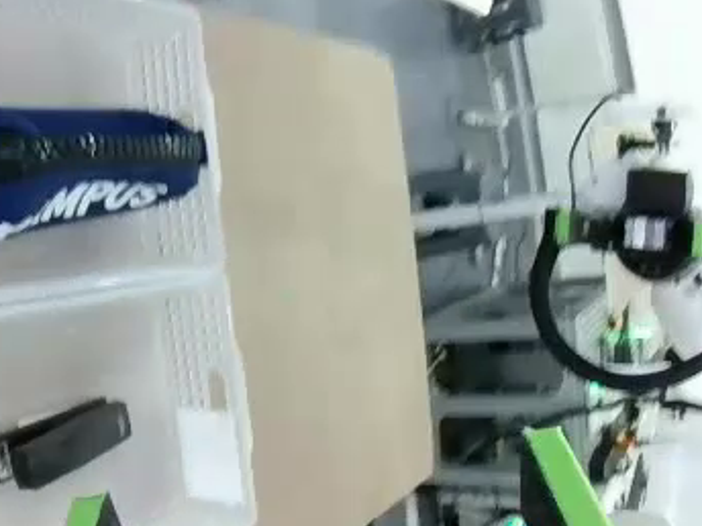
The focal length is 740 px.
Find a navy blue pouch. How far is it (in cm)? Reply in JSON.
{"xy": [3, 174], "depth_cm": 41.0}
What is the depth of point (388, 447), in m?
0.926
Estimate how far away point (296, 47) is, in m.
0.815
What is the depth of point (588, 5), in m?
3.322
